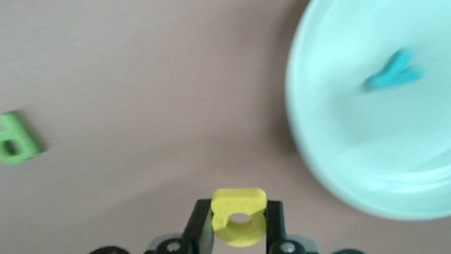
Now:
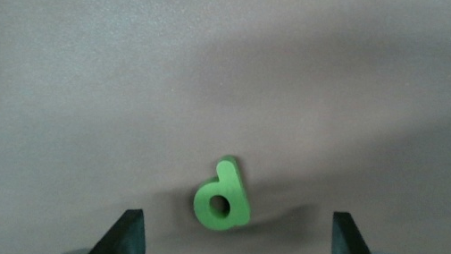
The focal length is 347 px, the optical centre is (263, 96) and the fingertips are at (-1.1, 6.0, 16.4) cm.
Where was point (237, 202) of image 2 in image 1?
[23, 141]
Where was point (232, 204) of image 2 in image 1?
[20, 143]
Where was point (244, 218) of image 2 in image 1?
[33, 152]
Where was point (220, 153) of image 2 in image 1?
[5, 109]
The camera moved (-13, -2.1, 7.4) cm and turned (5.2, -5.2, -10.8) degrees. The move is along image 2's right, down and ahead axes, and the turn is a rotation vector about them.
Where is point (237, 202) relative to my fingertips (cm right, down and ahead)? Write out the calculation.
In image 1: (23, 141)
Lens distortion: small
Corrected for the turn = (23, 141) rotated by (-5.2, 5.2, 10.8) degrees = (58, 129)
Shift in x = 58 - 237 = -179 px
Pixels from centre = 58 - 263 = -205 px
Depth = (focal length * move right - pixels from centre * move ahead) / shift = (347 * (-13) - (-205) * 7.4) / (-179) = (-4511 - (-1517)) / (-179) = -2994 / (-179) = 16.7 cm
Right of the camera = (x - centre x) * depth / focal length = (237 - 263) * 16.7 / 347 = -1.3 cm
Down from the camera = (y - centre y) * depth / focal length = (202 - 96) * 16.7 / 347 = 5.1 cm
From the fingertips = (right, down, depth) - fingertips = (-1.3, 5.1, 16.7) - (-1.1, 6.0, 16.4) = (-0.2, -0.9, 0.3) cm
Would the fingertips close on that exact spot? yes
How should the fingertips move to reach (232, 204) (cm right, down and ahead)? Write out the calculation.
In image 1: (20, 143)
Lens distortion: small
Corrected for the turn = (20, 143) rotated by (-5.2, 5.2, 10.8) degrees = (55, 130)
Shift in x = 55 - 232 = -177 px
Pixels from centre = 55 - 263 = -208 px
Depth = (focal length * move right - pixels from centre * move ahead) / shift = (347 * (-13) - (-208) * 7.4) / (-177) = (-4511 - (-1539.2)) / (-177) = -2971.8 / (-177) = 16.8 cm
Right of the camera = (x - centre x) * depth / focal length = (232 - 263) * 16.8 / 347 = -1.5 cm
Down from the camera = (y - centre y) * depth / focal length = (204 - 96) * 16.8 / 347 = 5.2 cm
From the fingertips = (right, down, depth) - fingertips = (-1.5, 5.2, 16.8) - (-1.1, 6.0, 16.4) = (-0.4, -0.8, 0.4) cm
Would the fingertips close on that exact spot? maybe
